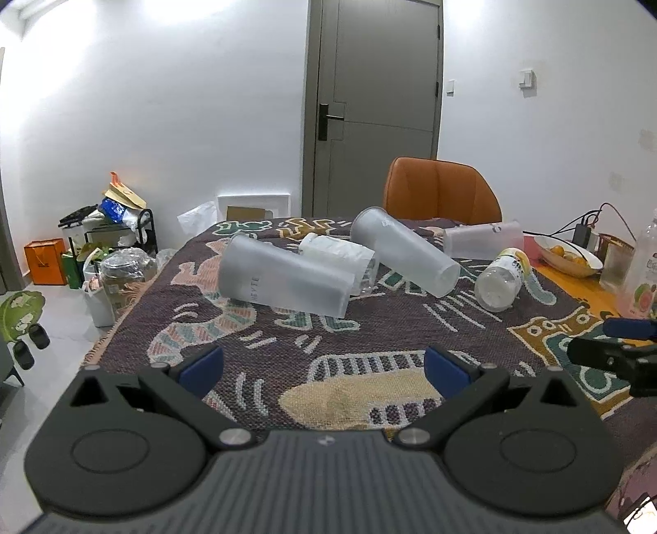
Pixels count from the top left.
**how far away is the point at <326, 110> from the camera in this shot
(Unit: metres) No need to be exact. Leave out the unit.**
1.62

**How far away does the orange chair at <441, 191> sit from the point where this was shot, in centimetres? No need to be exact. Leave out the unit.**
98

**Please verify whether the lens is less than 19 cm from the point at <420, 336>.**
No.

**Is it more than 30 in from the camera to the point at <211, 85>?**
Yes.

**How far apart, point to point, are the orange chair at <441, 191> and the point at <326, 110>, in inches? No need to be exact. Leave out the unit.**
40

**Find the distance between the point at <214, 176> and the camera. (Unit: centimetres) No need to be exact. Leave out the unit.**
169

